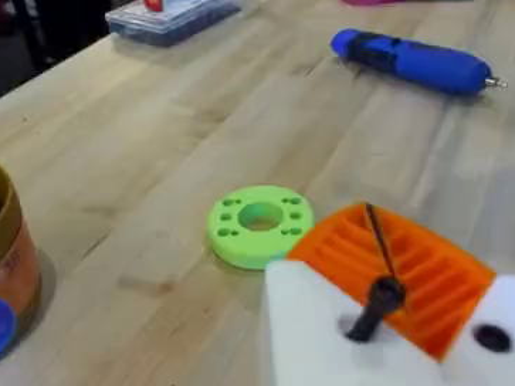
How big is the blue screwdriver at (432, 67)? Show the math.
Real size ~ 21.2 cm
Opposite edges: (331, 45), (502, 83)
Size in pixels = sqrt((502 - 331)**2 + (83 - 45)**2) = 175 px
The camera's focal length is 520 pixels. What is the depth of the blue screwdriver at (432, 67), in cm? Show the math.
Depth = focal length * real size / size in pixels = 520 * 21.2 / 175 = 63.0 cm
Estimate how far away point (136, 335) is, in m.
0.364
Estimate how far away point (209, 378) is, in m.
0.333
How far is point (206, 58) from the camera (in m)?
0.730
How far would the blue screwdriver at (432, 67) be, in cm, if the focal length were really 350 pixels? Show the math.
Depth = focal length * real size / size in pixels = 350 * 21.2 / 175 = 42.4 cm
